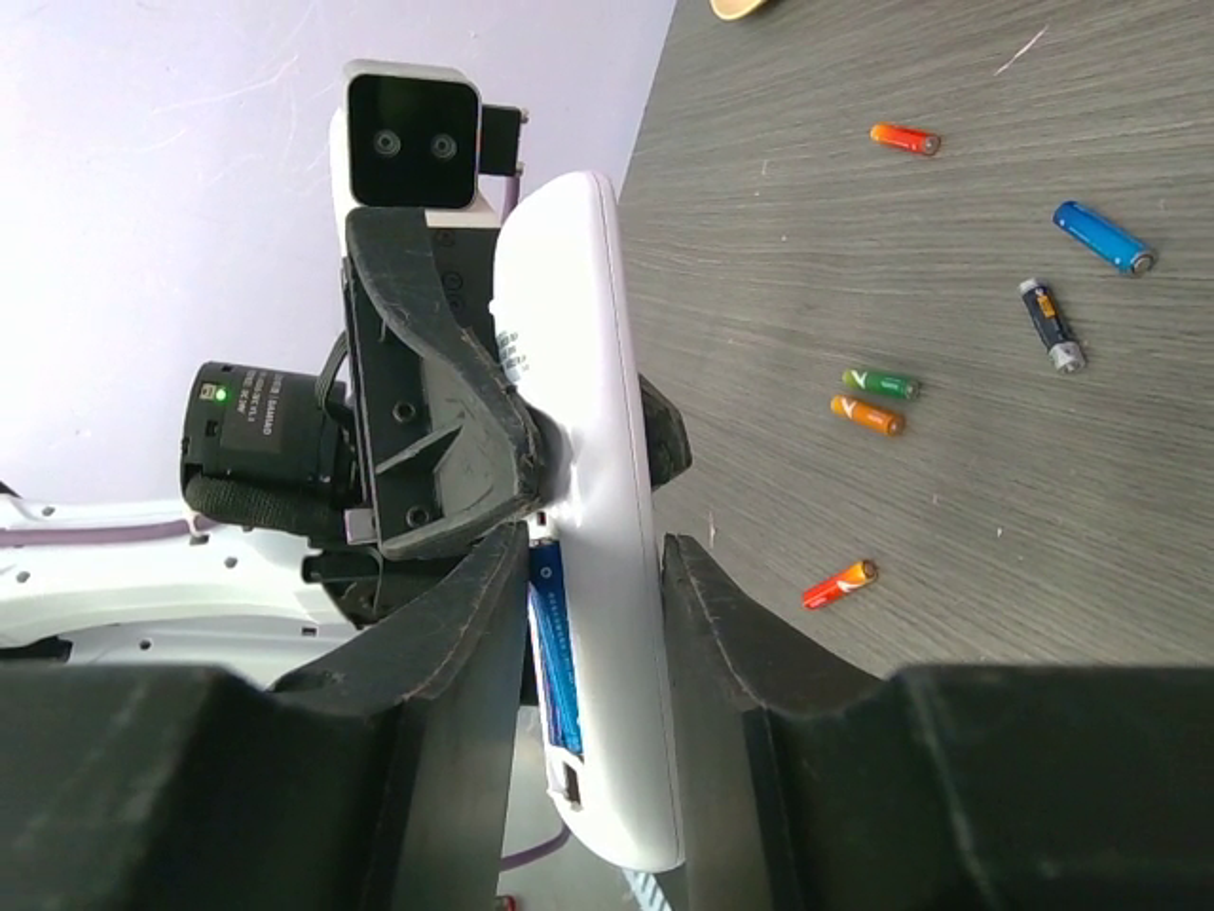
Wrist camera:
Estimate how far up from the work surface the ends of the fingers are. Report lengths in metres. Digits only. 0.201
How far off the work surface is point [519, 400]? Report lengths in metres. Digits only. 0.219
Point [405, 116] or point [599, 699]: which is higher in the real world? point [405, 116]
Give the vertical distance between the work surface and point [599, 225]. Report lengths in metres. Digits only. 0.213
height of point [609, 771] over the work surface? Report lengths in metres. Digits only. 0.193
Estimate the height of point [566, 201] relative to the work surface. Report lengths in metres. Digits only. 0.219
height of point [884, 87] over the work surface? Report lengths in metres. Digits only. 0.000
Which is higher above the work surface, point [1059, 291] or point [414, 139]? point [414, 139]
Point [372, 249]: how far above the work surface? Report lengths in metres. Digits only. 0.246
